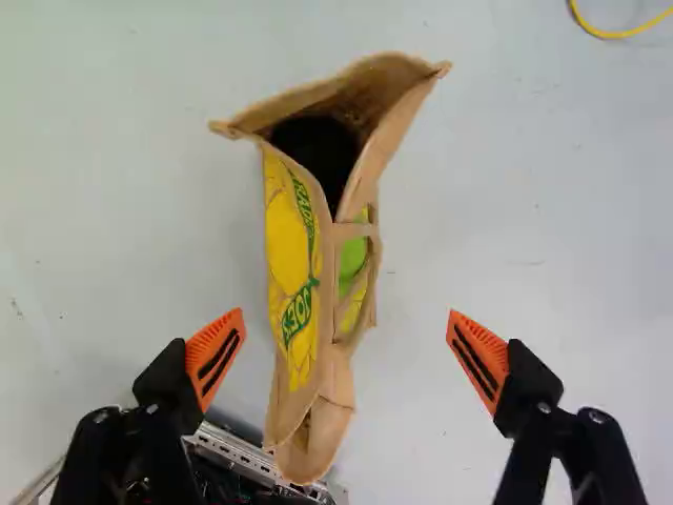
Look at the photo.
Let me know how far beyond the spot at <153, 453> the spot at <468, 235> sits along the viewing direction. Reply in plain English.
From the camera, the spot at <468, 235> is more distant than the spot at <153, 453> by 45.8 cm.

How far off is the bag located at <299, 283> from whoever took this picture? Reply in plain English.
The bag located at <299, 283> appears at a camera distance of 37.8 cm.

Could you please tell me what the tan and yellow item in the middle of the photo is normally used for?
It is normally used for carrying groceries or other shopping.

The spot at <468, 235> to the bag located at <299, 283>, how far? Reply in plain English.
A straight line from the spot at <468, 235> to the bag located at <299, 283> would be 38.6 cm long.

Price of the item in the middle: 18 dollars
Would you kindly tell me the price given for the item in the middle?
18 dollars

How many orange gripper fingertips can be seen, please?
There are two orange gripper fingertips.

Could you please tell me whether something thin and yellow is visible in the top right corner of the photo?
Yes, there is.

